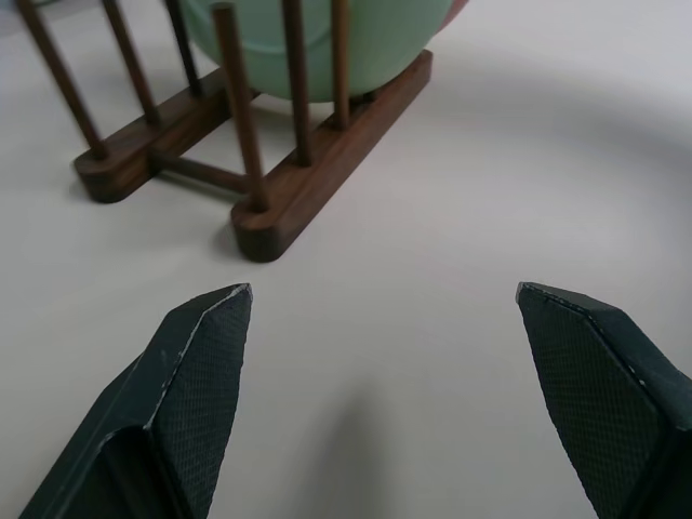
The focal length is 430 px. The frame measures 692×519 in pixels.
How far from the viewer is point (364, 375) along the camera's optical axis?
14.3 cm

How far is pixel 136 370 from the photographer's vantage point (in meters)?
0.065

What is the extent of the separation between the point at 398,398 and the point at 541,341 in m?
0.057

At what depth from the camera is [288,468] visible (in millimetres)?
121

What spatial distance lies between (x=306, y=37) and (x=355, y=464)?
18.3cm

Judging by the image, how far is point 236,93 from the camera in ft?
0.487

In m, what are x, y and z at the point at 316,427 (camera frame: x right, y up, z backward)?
(-0.009, -0.051, -0.130)

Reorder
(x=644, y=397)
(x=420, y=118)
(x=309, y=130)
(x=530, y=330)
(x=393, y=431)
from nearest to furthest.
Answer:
(x=644, y=397) → (x=530, y=330) → (x=393, y=431) → (x=309, y=130) → (x=420, y=118)

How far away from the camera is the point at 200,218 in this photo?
0.204 metres

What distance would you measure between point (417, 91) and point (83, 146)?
0.698 feet

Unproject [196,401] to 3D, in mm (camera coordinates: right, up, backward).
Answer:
(-24, -23, -69)

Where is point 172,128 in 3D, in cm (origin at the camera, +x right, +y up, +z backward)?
(-9.5, 7.3, -23.3)

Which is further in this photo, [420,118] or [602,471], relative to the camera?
[420,118]

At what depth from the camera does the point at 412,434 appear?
0.423ft

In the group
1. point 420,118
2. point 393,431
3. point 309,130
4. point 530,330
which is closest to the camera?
point 530,330

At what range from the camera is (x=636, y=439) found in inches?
2.46

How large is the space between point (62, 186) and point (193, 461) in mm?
211

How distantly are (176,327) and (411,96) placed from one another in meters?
0.253

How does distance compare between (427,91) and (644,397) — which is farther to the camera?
(427,91)

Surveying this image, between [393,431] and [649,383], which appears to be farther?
[393,431]

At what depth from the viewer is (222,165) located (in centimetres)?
23.4

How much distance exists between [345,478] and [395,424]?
22 mm

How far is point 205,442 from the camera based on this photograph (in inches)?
2.82
